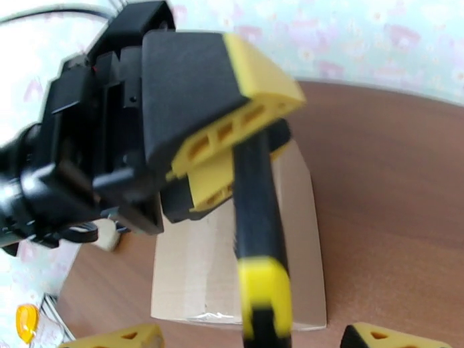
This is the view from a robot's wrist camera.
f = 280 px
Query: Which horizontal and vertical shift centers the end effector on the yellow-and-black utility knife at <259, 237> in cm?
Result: 0.2 centimeters to the left / 3.0 centimeters up
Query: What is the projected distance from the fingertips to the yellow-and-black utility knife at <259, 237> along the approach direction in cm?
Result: 1.8 centimeters
